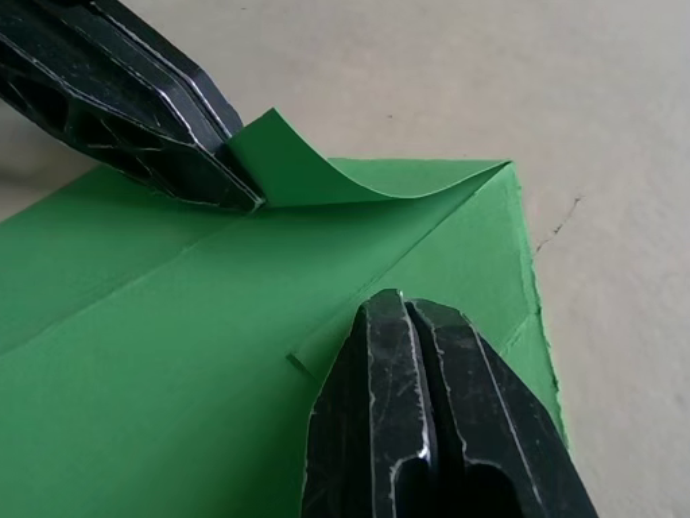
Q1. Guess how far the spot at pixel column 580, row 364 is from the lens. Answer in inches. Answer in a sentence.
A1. The camera is separated from the spot at pixel column 580, row 364 by 4.0 in.

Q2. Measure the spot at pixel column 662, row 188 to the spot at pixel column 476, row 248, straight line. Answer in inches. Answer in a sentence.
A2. The estimated distance from the spot at pixel column 476, row 248 to the spot at pixel column 662, row 188 is 2.1 in.

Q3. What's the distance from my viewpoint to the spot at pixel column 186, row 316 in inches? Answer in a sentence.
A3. The picture puts the spot at pixel column 186, row 316 at a depth of 4.2 in.

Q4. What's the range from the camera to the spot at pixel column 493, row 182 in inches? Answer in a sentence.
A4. The depth at the spot at pixel column 493, row 182 is 4.9 in.

